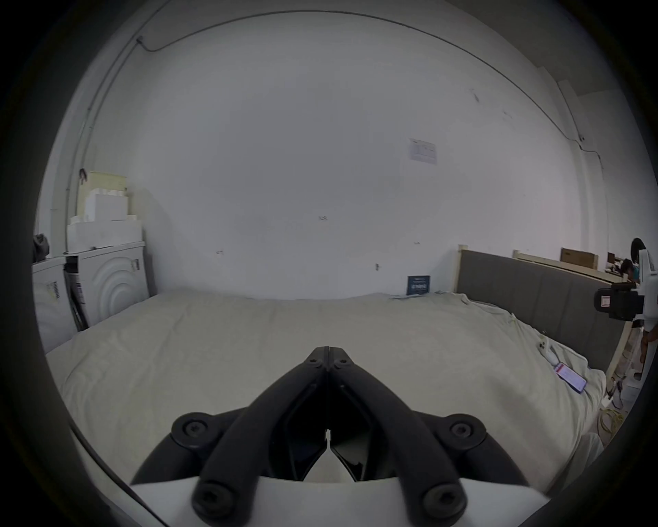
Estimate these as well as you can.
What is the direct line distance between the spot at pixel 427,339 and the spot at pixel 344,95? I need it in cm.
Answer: Approximately 145.3 centimeters.
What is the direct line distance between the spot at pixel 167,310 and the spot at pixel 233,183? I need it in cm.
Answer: Approximately 81.3 centimeters.
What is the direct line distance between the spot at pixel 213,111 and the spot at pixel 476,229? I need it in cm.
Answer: Approximately 209.3 centimeters.
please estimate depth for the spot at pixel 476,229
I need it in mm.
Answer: Approximately 1196 millimeters.
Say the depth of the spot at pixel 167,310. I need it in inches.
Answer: Approximately 28.8 inches.
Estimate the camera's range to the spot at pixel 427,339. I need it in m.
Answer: Approximately 0.628 meters.
